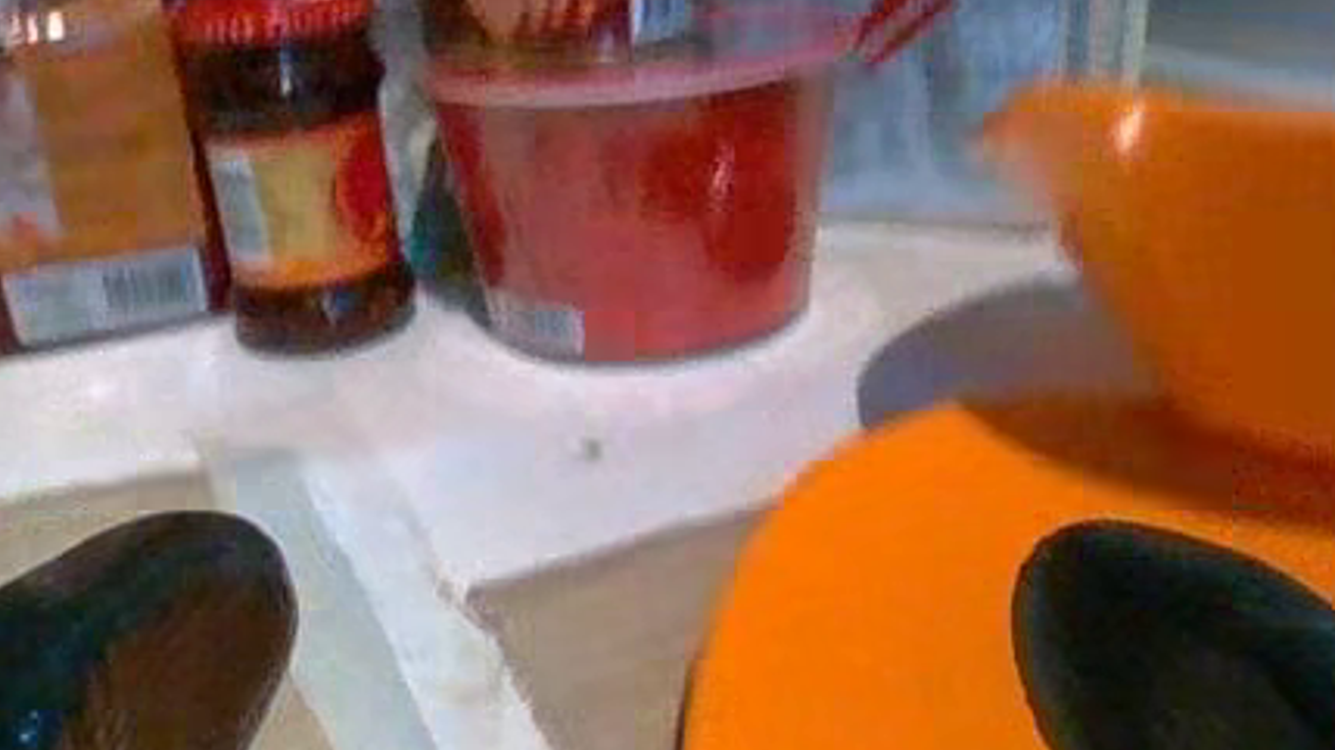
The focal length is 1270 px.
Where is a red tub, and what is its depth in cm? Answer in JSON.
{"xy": [642, 194], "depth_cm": 35.1}
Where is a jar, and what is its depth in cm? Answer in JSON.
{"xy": [281, 70], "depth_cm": 37.4}
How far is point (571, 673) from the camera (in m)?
0.249
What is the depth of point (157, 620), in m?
0.080
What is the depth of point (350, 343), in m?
0.411
